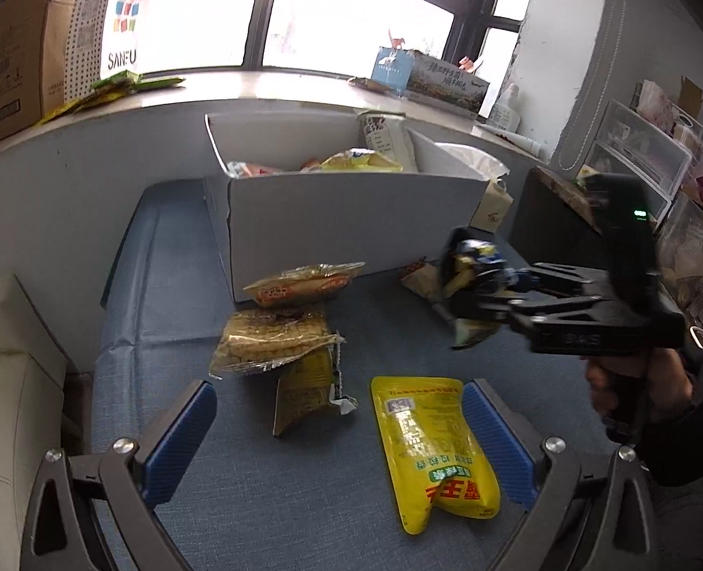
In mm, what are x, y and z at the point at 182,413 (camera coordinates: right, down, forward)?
(-54, 41, 78)

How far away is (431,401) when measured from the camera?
0.214m

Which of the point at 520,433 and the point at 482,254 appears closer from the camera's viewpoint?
the point at 520,433

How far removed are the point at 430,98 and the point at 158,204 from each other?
778 mm

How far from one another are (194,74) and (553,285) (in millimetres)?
914

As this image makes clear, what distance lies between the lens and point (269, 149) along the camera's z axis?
0.362 metres

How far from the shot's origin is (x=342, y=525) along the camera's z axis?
144mm

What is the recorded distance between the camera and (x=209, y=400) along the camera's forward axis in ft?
0.317

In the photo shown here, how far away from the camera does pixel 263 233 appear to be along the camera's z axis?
0.709ft

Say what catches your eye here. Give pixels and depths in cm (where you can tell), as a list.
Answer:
- cream sofa [3,372]
- yellow-green packet [306,394]: 18.2 cm
- bag [473,263]: 19.1 cm
- corn-snack packet [272,343]: 17.7 cm
- yellow pouch [432,449]: 17.3 cm
- orange-labelled packet [306,282]: 20.5 cm

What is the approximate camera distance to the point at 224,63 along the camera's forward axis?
680 millimetres

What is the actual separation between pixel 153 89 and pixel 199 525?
66.5 centimetres

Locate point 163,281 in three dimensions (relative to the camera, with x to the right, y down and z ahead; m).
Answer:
(-0.183, -0.005, 0.250)

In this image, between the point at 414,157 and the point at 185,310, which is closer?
the point at 185,310

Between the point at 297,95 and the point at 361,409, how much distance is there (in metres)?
0.464

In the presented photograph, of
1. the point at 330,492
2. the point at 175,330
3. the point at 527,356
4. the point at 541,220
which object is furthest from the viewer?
the point at 541,220

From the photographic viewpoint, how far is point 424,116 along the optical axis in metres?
0.528

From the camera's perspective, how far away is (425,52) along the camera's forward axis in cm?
84.8
